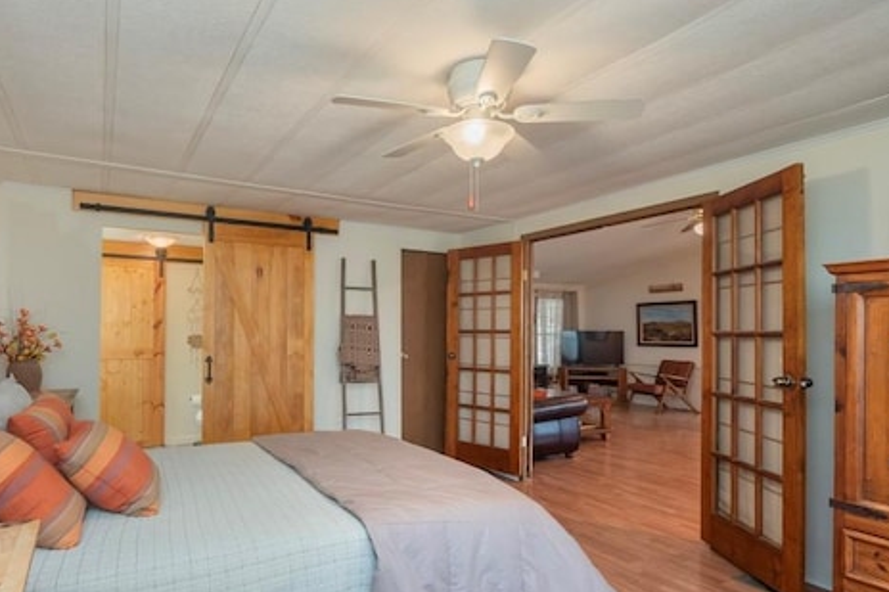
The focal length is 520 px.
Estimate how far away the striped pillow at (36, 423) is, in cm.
172.9
